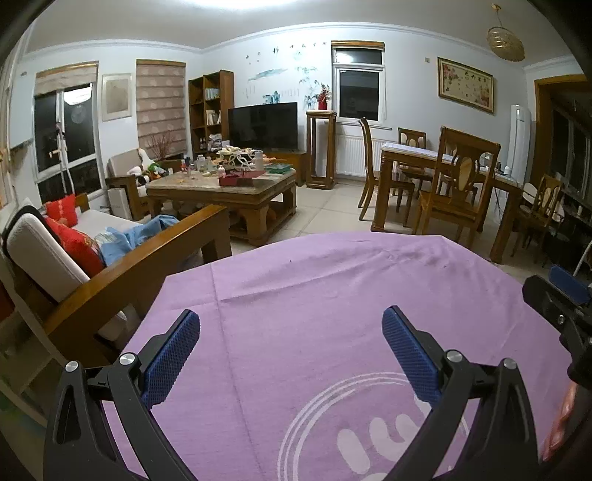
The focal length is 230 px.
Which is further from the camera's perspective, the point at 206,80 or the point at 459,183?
the point at 206,80

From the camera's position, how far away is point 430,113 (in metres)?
2.50

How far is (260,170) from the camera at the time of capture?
1899mm

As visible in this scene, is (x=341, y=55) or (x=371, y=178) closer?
(x=371, y=178)

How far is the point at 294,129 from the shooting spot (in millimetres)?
3001

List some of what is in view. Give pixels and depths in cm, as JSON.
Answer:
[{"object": "TV", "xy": [262, 125], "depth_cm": 313.2}, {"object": "wooden sofa", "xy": [123, 262], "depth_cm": 55.1}, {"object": "cluttered wooden coffee table", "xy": [246, 195], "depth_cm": 153.6}, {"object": "white round logo", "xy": [370, 425], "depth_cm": 11.9}, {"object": "purple cloth", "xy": [333, 289], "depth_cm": 25.8}]

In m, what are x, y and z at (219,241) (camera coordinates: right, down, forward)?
(-0.319, 0.002, 0.925)

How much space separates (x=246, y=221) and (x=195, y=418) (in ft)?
5.19

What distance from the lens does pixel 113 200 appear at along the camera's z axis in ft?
7.11

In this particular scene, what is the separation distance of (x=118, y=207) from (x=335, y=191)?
2830 millimetres

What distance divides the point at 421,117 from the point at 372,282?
343.6 centimetres

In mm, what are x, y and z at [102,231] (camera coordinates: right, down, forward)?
(-849, -48, 744)

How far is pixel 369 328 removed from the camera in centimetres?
20.5

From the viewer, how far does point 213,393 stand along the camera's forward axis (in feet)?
0.46

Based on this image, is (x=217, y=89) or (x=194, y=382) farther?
(x=217, y=89)

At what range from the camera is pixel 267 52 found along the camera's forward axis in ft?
9.20

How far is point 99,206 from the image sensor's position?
2196 millimetres

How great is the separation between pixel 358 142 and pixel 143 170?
9.985ft
